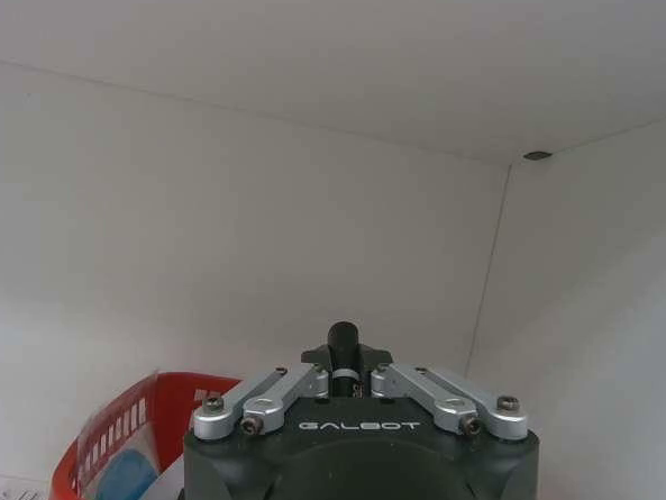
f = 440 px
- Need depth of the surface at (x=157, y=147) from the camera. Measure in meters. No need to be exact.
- 0.35 m, roughly.
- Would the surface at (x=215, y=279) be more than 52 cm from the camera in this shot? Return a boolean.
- false
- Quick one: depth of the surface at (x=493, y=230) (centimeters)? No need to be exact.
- Somewhere near 37 cm.
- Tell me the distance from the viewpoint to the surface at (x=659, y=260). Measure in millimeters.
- I'd say 215 mm.
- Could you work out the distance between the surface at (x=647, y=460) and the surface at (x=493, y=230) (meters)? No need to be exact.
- Estimated: 0.21 m.
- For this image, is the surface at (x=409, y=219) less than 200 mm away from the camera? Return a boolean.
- false
